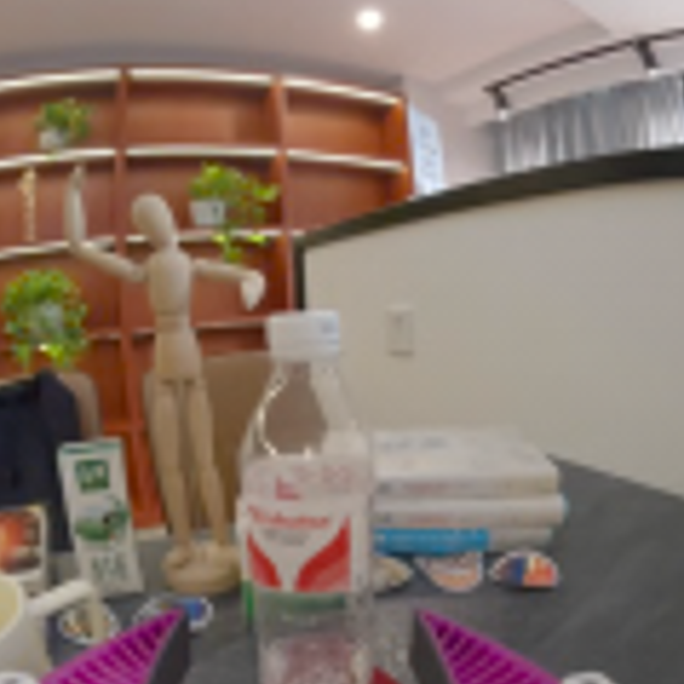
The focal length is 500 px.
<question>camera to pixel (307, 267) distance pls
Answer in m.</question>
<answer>About 1.374 metres</answer>
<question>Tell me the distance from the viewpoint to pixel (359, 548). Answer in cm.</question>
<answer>About 20.2 centimetres</answer>
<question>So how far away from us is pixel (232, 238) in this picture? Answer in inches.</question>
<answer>About 90.7 inches</answer>
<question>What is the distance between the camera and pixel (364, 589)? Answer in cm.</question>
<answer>About 20.9 centimetres</answer>
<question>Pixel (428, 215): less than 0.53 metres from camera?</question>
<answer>No</answer>
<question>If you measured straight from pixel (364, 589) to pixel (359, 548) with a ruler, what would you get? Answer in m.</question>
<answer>About 0.025 metres</answer>
